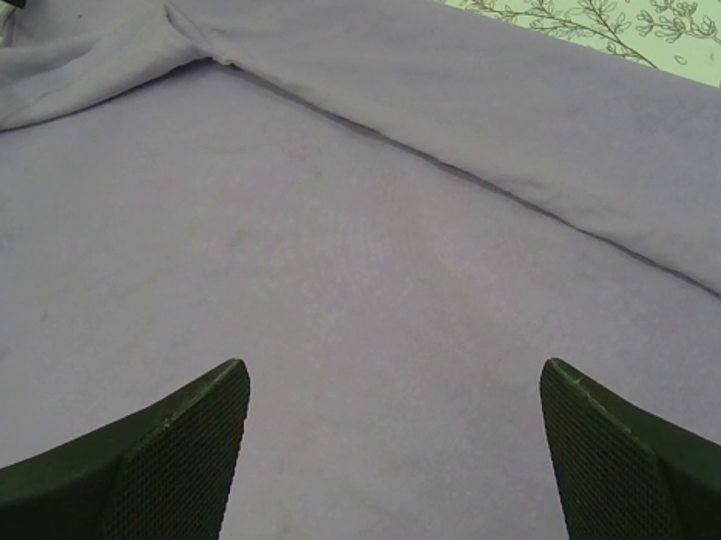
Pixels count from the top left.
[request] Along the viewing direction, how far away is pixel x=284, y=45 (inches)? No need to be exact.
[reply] 15
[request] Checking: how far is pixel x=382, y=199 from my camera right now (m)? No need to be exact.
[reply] 0.32
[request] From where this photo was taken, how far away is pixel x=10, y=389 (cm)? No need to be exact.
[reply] 36
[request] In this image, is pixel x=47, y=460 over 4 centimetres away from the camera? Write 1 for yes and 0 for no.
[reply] 1
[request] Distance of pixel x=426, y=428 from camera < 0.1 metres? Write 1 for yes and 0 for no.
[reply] 0
